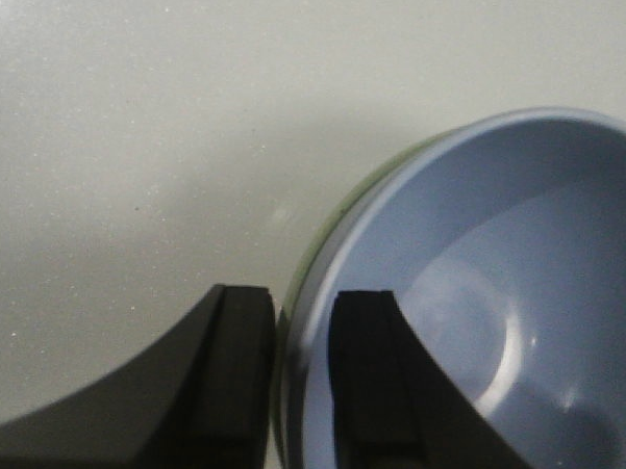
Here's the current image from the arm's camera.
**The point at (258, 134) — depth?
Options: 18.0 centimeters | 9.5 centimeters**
18.0 centimeters

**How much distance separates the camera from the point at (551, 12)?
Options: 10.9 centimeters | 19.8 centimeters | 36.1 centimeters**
19.8 centimeters

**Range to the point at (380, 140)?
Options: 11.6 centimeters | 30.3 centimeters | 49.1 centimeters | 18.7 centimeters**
18.7 centimeters

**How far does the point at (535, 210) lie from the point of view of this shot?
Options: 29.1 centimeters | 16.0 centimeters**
16.0 centimeters

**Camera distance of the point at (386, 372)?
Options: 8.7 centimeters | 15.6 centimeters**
8.7 centimeters

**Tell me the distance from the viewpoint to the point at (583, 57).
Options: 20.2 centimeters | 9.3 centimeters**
20.2 centimeters

